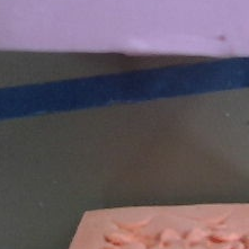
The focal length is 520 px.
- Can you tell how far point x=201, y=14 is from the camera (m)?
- 0.099 meters.
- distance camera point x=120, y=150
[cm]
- 16.6 centimeters.
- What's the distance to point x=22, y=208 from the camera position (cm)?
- 17.0 centimeters.
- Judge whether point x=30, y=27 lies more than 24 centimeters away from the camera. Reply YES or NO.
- NO.
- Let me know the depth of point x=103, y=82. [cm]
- 16.1 centimeters.
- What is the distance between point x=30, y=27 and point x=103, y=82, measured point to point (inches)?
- 2.5 inches.
